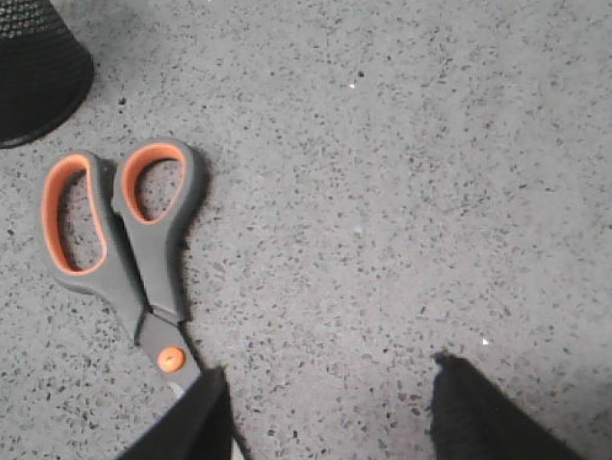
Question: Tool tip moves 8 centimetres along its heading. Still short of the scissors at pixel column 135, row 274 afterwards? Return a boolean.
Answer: true

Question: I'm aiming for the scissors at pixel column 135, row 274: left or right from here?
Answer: left

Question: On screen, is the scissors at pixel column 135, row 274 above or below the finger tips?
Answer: above

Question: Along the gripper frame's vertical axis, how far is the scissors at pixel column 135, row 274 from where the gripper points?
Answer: down: 3.0 centimetres

